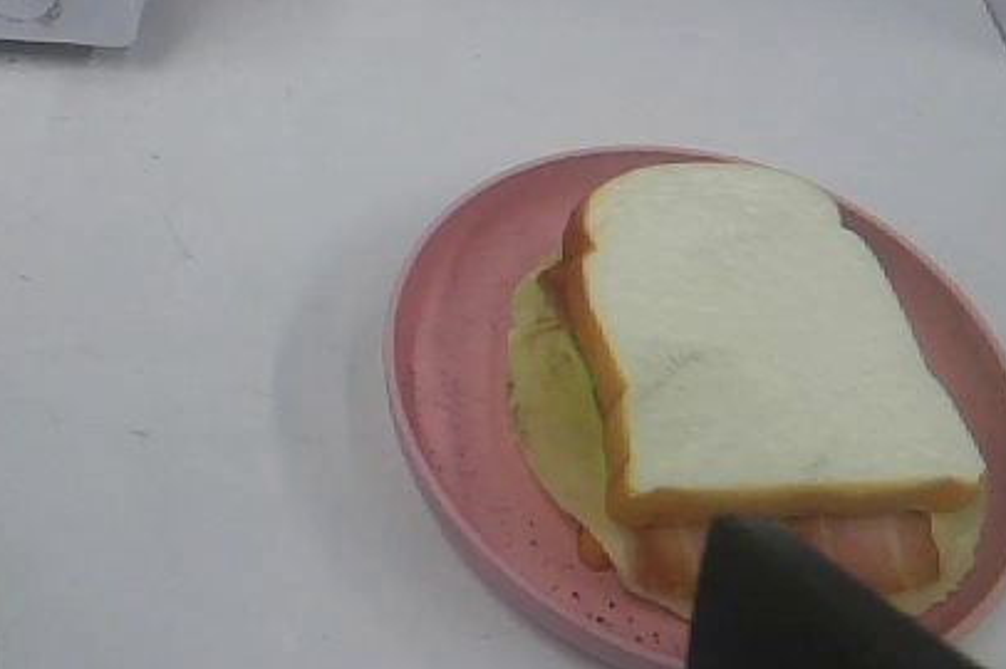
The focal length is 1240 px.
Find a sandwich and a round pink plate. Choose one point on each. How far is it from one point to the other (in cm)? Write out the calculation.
Sandwich: at (714, 353), depth ≈ 38.7 cm
Round pink plate: at (499, 234), depth ≈ 45.8 cm
Difference across the image ≈ 7.0 cm
Depth difference = 45.8 − 38.7 = 7.1 cm
Distance = √(difference across the image² + depth difference²) = √(7.0² + 7.1²) = 10.0 cm
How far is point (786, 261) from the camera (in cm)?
41.3
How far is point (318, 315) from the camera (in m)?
0.451
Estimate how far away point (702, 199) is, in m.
0.429
